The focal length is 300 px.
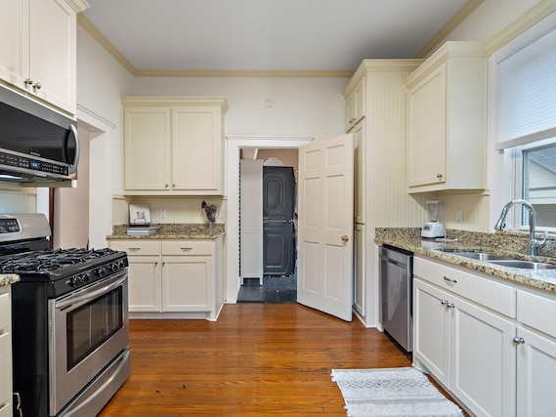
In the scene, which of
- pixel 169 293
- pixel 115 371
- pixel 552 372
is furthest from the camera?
pixel 169 293

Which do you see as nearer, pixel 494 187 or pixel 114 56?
pixel 494 187

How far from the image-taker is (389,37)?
293 centimetres

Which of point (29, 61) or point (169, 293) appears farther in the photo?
point (169, 293)

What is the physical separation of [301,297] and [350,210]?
125cm

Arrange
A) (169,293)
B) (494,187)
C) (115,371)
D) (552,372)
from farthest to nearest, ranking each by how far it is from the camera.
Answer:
(169,293) > (494,187) > (115,371) > (552,372)

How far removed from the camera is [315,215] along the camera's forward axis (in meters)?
3.42

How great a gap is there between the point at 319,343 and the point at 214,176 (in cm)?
201

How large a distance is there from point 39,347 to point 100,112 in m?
2.26

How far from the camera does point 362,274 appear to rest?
10.2 ft

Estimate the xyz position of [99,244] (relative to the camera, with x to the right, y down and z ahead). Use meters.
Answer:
(-1.80, 0.36, 2.91)

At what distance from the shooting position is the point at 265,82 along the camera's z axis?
11.9ft

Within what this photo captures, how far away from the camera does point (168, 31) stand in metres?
2.77

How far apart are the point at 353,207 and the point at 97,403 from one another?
8.75ft

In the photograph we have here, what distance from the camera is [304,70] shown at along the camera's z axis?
3.57 metres

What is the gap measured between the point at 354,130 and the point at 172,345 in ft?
9.23

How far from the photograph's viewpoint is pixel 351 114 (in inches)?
135

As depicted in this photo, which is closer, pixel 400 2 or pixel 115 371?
pixel 115 371

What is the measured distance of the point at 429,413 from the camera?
5.70ft

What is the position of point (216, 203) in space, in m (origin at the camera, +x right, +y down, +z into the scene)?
(-0.76, -0.06, 3.62)

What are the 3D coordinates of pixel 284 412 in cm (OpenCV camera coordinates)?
(4, 119, 173)

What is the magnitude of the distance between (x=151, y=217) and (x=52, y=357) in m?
2.38

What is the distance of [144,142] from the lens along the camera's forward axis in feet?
10.8
